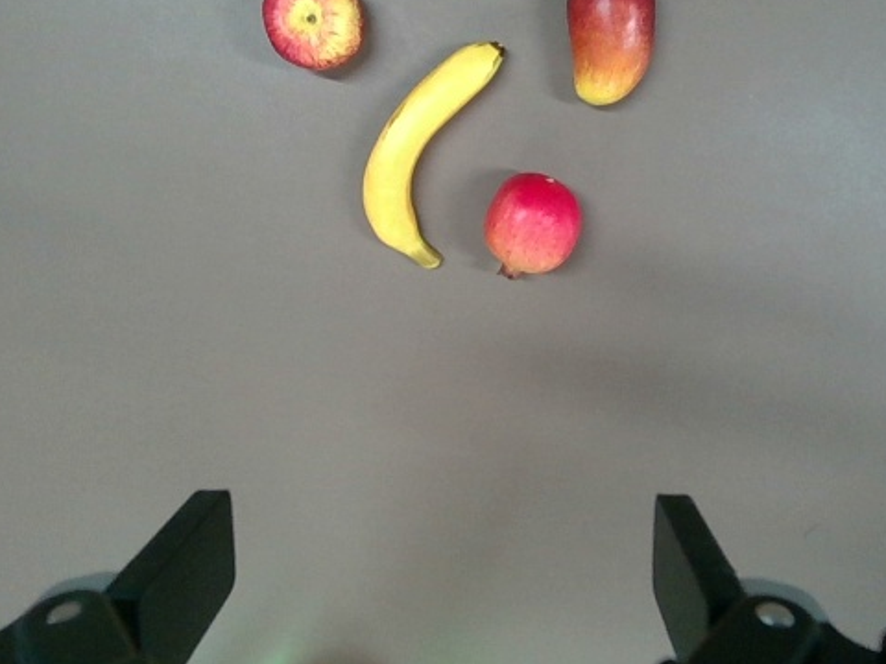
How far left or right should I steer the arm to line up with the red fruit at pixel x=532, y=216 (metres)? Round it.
Maybe 0.04 m to the right.
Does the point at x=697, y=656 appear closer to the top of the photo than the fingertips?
No.
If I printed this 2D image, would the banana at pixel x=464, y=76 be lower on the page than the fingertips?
No.
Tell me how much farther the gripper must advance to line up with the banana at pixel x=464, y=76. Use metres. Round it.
Approx. 0.41 m.
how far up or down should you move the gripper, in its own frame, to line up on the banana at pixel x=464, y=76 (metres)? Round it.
About 0.17 m up.
